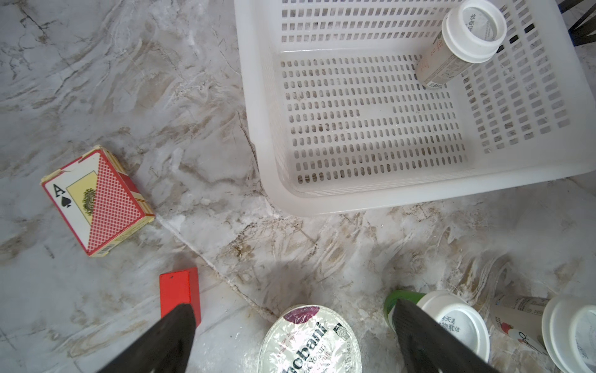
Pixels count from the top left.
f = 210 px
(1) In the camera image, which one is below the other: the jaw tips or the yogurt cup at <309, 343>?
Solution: The yogurt cup at <309, 343>
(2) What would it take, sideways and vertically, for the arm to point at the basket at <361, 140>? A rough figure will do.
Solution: 9 centimetres right, 2 centimetres up
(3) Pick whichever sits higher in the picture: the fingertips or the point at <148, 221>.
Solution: The point at <148, 221>
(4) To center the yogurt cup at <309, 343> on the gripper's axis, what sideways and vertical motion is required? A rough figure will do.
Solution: 1 centimetre right, 11 centimetres down
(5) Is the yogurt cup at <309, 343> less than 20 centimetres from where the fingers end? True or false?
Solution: True
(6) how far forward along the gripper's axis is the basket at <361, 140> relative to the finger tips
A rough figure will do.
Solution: Approx. 22 centimetres
